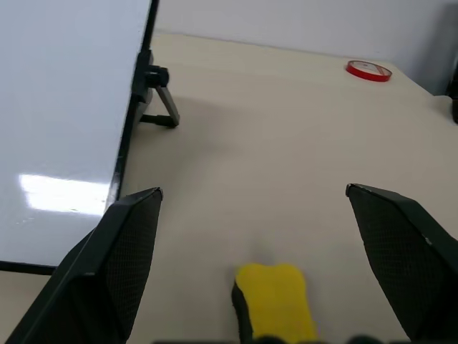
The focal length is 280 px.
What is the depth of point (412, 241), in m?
0.07
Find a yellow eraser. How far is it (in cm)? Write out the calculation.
Pixel: (275, 299)
Edges: (232, 303), (308, 303)
Size in the image = 308 − 232 = 76 px
Physical size ≈ 4.1 cm
Distance from the camera = focal length × physical size / size in the image = 280 × 4.1 / 76 = 15.1 cm
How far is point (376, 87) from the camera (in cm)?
48.1
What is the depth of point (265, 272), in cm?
16.4
